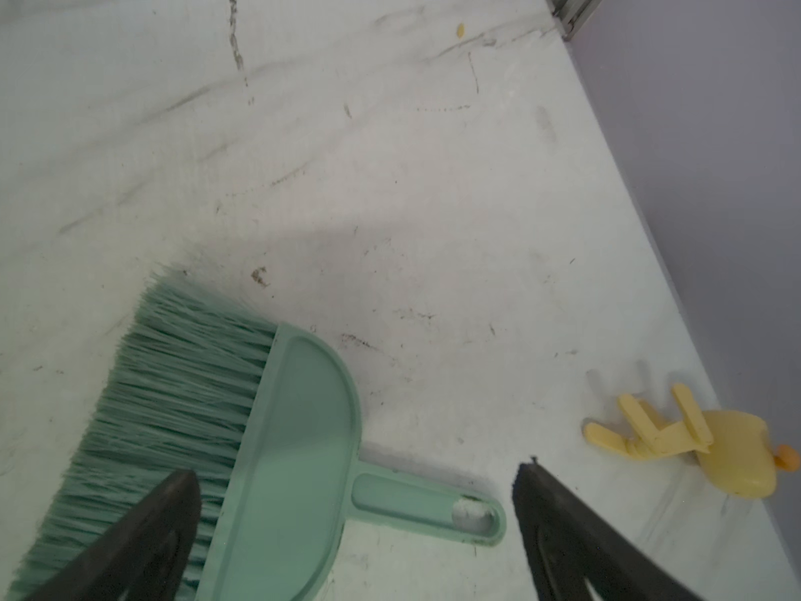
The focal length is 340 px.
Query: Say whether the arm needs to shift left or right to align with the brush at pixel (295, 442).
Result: I'd say left.
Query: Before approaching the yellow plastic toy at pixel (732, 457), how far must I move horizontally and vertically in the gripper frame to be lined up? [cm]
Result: It's 20 cm to the right and 7 cm down.
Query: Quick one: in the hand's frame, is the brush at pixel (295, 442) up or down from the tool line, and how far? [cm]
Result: The up/down offset of the brush at pixel (295, 442) from the tool axis, in the end effector's frame, is 4 cm down.
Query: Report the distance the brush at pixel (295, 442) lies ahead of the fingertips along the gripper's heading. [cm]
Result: 5 cm or so.
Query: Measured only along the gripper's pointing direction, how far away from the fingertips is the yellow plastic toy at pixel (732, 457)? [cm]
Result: Approximately 6 cm.
